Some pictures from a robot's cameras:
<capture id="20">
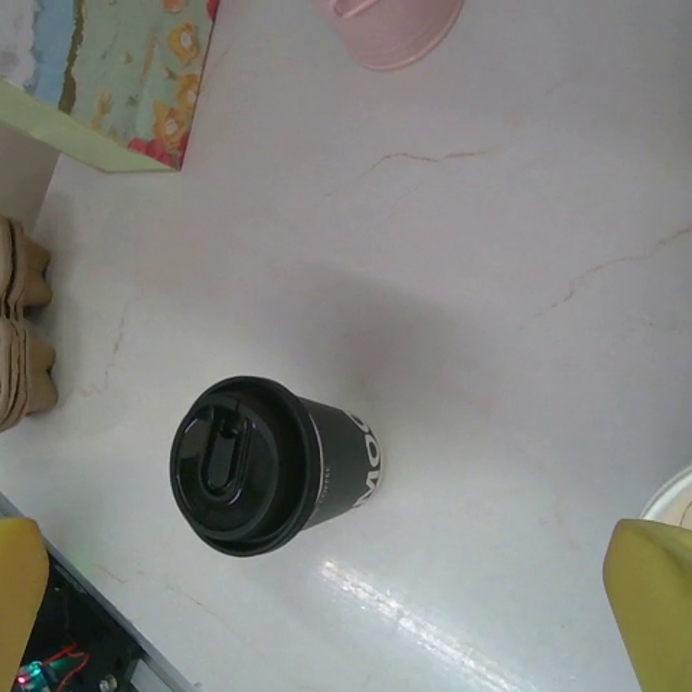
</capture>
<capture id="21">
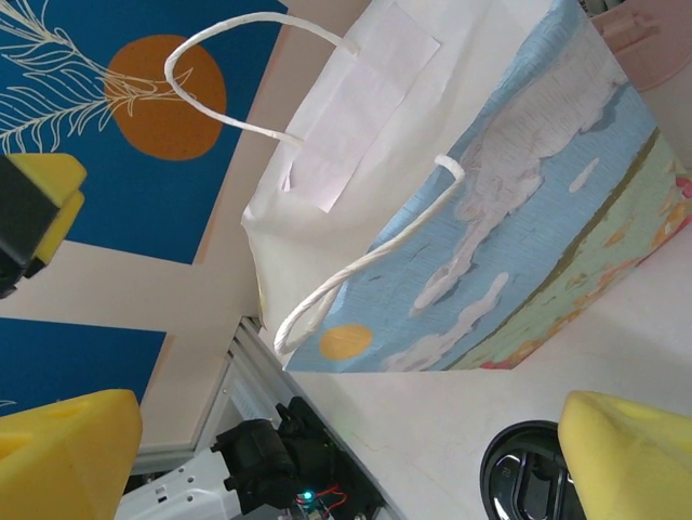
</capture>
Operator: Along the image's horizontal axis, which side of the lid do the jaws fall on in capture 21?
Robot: Left
